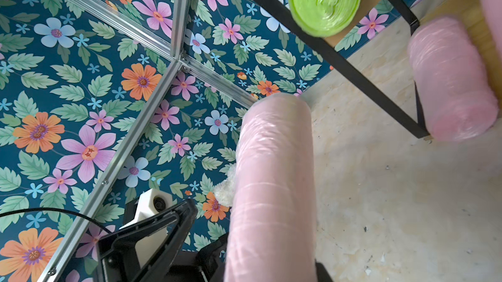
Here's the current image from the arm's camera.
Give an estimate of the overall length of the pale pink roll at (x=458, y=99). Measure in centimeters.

13.3

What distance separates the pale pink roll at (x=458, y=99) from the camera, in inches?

7.0

